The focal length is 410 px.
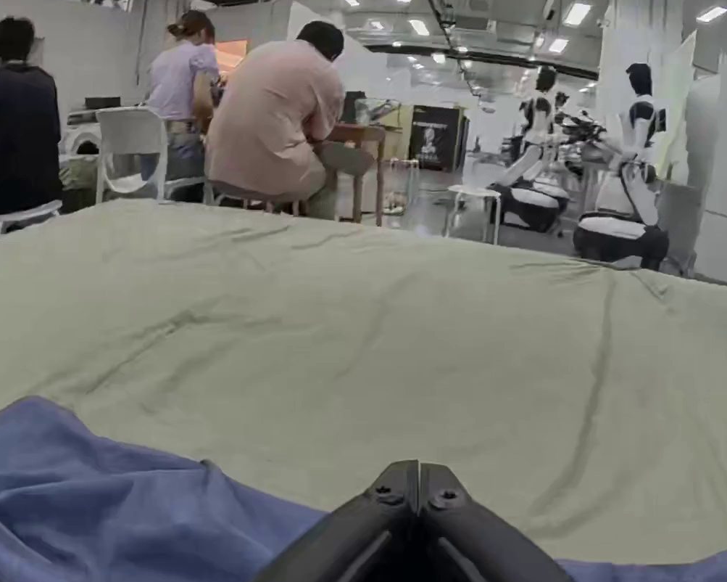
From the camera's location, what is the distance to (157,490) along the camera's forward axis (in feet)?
0.780

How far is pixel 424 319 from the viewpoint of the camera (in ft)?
1.753

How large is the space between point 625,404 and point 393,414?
0.246 metres

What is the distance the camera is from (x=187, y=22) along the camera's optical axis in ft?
5.144

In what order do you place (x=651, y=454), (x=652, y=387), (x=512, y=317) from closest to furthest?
1. (x=651, y=454)
2. (x=652, y=387)
3. (x=512, y=317)

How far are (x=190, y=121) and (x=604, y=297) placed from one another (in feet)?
5.713

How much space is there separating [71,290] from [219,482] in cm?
46.7

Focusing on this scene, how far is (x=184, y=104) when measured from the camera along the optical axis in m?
1.573

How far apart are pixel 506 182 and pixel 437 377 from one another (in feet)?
11.172

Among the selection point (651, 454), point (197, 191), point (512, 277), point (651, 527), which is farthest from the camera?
point (197, 191)

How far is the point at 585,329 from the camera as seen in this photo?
53.0cm

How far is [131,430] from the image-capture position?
29.9 cm

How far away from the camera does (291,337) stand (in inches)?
18.44

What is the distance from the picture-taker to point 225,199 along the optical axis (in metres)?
1.547

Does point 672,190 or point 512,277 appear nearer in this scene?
point 512,277

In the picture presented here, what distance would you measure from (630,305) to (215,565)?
0.723 meters

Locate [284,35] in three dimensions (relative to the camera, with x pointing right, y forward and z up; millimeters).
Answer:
(-1316, 5453, 3828)

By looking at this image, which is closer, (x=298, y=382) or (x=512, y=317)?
(x=298, y=382)

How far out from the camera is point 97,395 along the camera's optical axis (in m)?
0.331

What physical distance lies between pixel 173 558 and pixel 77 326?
36.2 centimetres

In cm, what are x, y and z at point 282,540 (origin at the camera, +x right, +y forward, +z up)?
(-5.4, 22.0, -15.0)

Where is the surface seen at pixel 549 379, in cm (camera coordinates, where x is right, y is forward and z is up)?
(20.0, 41.0, -9.7)

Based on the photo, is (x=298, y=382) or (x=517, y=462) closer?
(x=517, y=462)
